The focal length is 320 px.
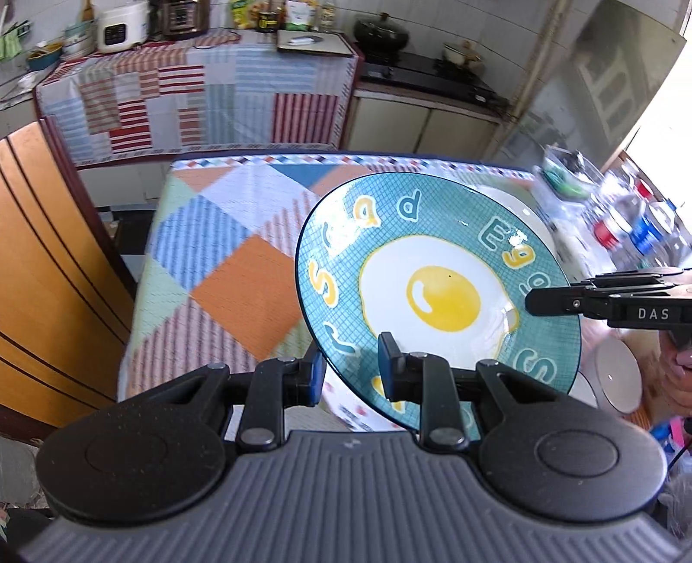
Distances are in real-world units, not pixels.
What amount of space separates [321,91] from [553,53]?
0.94 m

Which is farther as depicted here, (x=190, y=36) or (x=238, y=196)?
(x=190, y=36)

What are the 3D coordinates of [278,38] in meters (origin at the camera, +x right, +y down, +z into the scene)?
(-0.276, -0.883, 0.996)

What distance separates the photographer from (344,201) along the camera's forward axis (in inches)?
7.88

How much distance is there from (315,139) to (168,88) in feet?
2.11

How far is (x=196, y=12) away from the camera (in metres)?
0.86

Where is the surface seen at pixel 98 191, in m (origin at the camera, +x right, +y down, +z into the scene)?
(-1.174, -0.352, 1.137)

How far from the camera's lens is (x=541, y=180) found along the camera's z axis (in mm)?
579

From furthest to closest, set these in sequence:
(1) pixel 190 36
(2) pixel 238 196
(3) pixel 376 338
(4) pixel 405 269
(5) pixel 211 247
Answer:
(1) pixel 190 36
(2) pixel 238 196
(5) pixel 211 247
(4) pixel 405 269
(3) pixel 376 338

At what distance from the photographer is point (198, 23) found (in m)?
0.92

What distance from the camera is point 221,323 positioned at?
1.083 feet

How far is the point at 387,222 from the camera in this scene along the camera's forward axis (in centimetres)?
21.5

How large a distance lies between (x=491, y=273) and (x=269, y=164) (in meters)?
0.41

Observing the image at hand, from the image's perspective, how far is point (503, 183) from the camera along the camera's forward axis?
0.62 metres

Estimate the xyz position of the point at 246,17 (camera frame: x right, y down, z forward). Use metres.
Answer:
(-0.456, -1.100, 1.056)

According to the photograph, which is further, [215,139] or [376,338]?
[215,139]

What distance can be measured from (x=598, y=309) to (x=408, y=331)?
115 millimetres

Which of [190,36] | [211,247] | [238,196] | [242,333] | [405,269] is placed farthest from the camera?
[190,36]

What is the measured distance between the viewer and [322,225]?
0.608 ft

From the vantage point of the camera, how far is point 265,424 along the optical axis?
67mm

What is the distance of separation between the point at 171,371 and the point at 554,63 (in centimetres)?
142.6

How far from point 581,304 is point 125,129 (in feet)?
4.71

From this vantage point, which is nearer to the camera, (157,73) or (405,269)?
(405,269)
